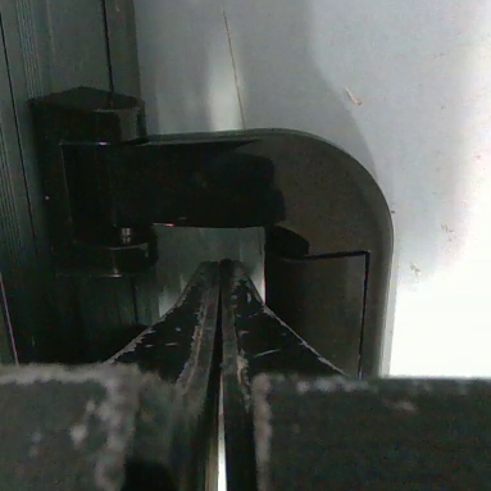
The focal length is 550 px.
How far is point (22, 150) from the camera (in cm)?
9.6
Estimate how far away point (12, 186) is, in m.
0.094
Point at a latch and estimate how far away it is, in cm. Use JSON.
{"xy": [130, 181], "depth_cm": 10.4}
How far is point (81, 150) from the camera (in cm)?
10.0
